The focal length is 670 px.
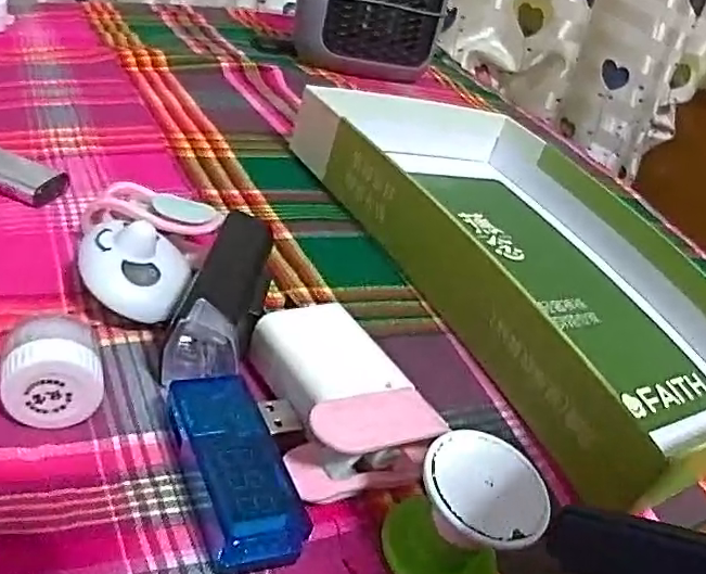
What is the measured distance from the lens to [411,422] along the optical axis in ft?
0.566

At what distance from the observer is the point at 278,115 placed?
15.41 inches

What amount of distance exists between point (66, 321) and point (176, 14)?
18.89 inches

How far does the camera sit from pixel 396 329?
0.244 meters

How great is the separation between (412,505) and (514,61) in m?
0.925

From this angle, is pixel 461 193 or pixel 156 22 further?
pixel 156 22

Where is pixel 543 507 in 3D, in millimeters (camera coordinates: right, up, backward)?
(47, -50, -151)

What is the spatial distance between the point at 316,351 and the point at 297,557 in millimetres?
60

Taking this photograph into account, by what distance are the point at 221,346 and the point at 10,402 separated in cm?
5.8

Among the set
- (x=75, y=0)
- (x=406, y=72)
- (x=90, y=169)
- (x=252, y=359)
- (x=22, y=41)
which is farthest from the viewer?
(x=75, y=0)

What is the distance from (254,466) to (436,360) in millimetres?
98

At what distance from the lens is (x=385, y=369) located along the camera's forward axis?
19.1 cm

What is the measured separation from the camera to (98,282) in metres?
0.190

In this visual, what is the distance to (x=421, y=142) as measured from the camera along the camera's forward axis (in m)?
0.386

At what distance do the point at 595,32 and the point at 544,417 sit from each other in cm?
94.8

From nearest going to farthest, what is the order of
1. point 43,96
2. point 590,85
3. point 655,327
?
point 655,327 < point 43,96 < point 590,85

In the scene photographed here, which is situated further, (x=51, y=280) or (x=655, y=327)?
(x=655, y=327)

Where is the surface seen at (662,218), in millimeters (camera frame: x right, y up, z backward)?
(238, 61, -476)

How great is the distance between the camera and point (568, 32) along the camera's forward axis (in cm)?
90.7

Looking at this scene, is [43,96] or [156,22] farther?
[156,22]

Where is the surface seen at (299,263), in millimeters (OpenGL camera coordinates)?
(-20, 9, -261)

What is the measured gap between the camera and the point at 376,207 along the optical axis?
28.6 centimetres

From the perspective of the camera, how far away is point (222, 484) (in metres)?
0.148
